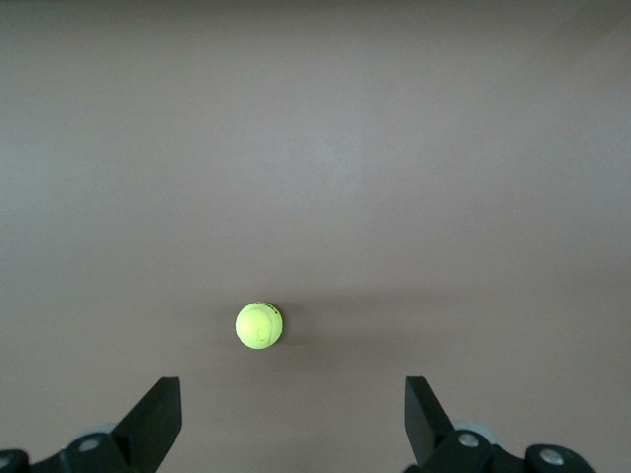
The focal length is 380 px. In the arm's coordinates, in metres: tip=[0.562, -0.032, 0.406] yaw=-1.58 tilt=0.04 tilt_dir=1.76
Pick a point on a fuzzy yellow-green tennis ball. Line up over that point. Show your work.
Fuzzy yellow-green tennis ball: at (259, 322)
Going straight down, the gripper lands at: (322, 256)
Error right in the image ≈ -0.085 m
Error up in the image ≈ -0.081 m
Image right, in the arm's axes = (cos(yaw), sin(yaw)) = (cos(-1.58), sin(-1.58)) = (-0.009, -1.000)
Image up, in the arm's axes = (-sin(yaw), cos(yaw)) = (1.000, -0.009)
Move = error right * image right + error up * image up = -0.085 * (-0.009, -1.000) + (-0.081) * (1.000, -0.009) = (-0.080, 0.086) m
Target = tip + move = (0.562, -0.032) + (-0.080, 0.086) = (0.482, 0.054) m
Distance to move = sqrt((-0.080)^2 + 0.086^2) = 0.117 m
Lined up to begin with (within 0.02 m)? 0.117 >= 0.02, so no
